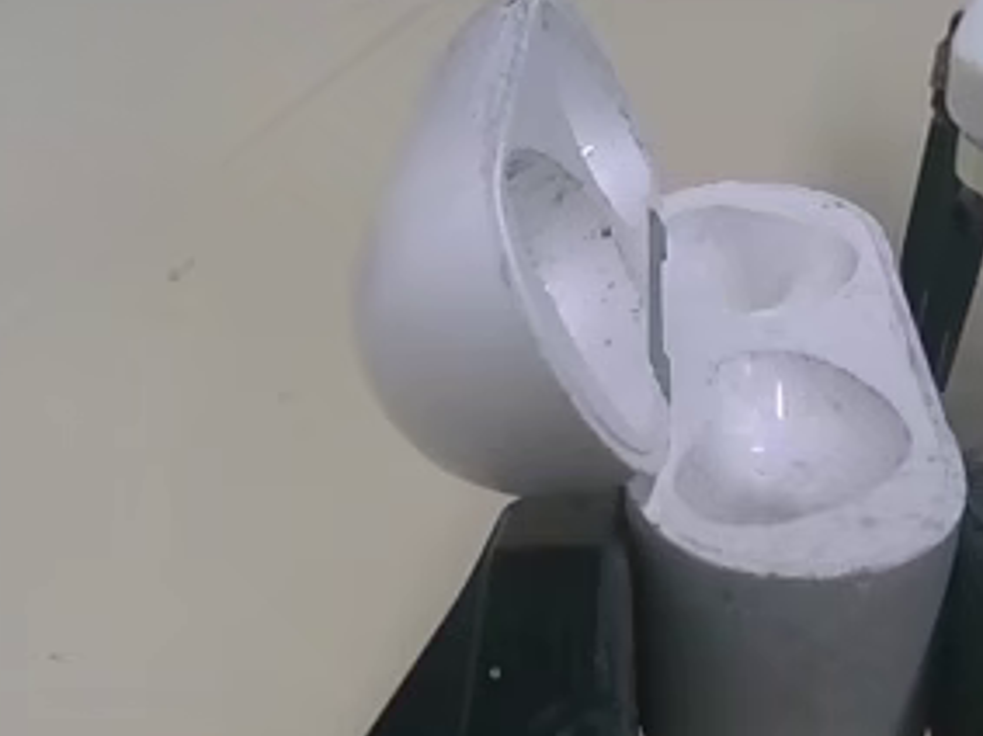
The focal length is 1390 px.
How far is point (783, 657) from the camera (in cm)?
7.8
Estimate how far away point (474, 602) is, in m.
0.073
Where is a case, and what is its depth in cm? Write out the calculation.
Location: (755, 498)
Edge pixels: (438, 69), (920, 693)
Apparent size = √((920 − 438)² + (693 − 69)²) = 788 px
Physical size ≈ 4.8 cm
Distance from the camera = focal length × physical size ÷ apparent size = 1390 × 4.8 ÷ 788 = 8.5 cm
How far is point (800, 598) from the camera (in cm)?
7.5
